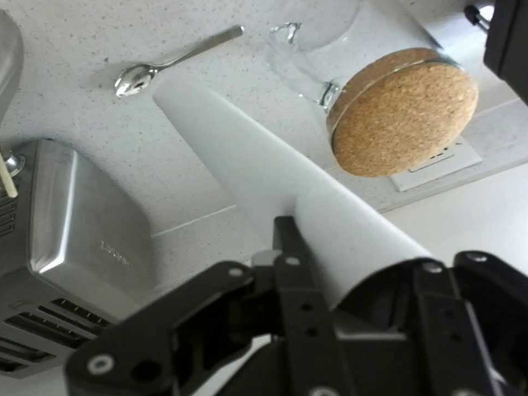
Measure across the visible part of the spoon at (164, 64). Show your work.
Physical size ≈ 15.9 cm
Edge pixels: (115, 89), (241, 25)
Size in the image = sqrt((241 - 115)^2 + (89 - 25)^2) = 141 px
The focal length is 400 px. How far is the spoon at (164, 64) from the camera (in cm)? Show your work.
Depth = focal length * physical size / size in the image = 400 * 15.9 / 141 = 45.1 cm
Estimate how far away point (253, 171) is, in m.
0.183
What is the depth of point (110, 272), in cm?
50.6
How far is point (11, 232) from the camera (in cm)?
43.0
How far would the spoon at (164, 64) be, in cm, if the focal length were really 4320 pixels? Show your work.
Depth = focal length * physical size / size in the image = 4320 * 15.9 / 141 = 487.1 cm
